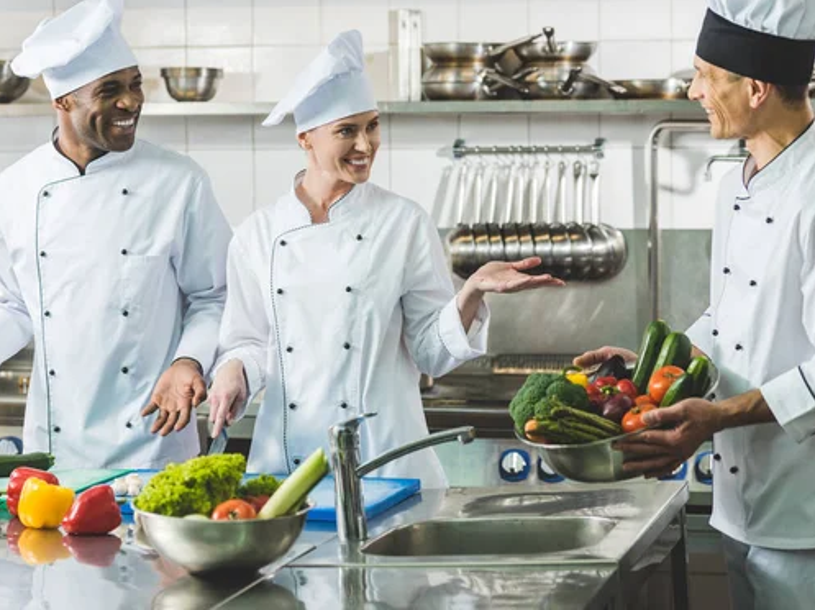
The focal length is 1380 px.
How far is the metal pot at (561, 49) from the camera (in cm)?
493.8
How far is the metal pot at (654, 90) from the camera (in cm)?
488.3
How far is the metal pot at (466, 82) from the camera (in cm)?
492.2
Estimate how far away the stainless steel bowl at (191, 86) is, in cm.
507.0
